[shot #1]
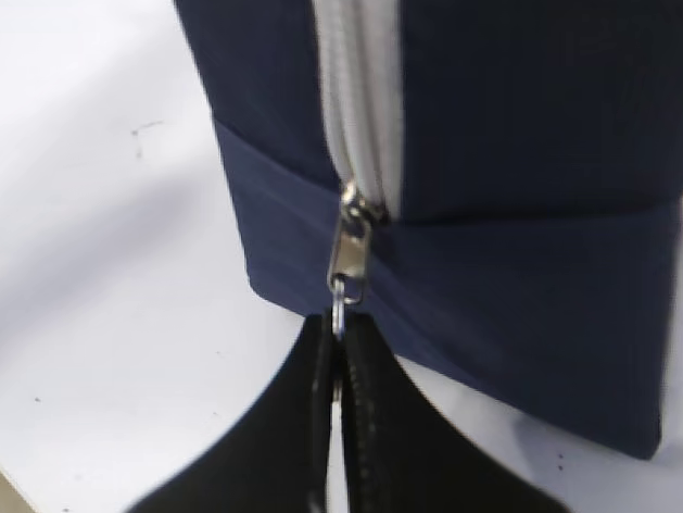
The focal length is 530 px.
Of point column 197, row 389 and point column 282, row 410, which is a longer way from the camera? point column 197, row 389
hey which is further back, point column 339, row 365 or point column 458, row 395 point column 458, row 395
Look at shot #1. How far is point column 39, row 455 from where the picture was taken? 19.0 centimetres
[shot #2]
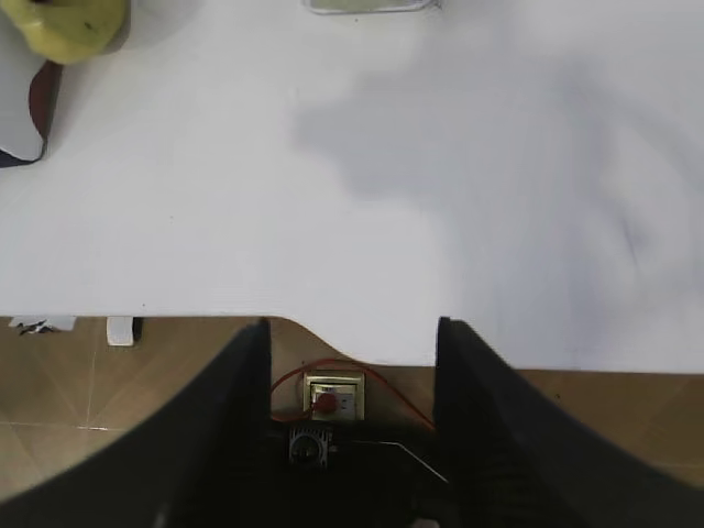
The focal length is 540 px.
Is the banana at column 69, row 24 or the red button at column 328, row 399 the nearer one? the banana
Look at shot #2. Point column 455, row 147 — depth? 29.3 centimetres
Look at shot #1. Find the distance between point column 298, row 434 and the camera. 7.5 centimetres
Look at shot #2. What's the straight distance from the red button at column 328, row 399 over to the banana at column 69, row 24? 82.8 centimetres
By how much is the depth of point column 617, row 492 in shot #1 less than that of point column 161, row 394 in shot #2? 96.0 centimetres
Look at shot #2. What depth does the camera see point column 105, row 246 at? 33.7 centimetres
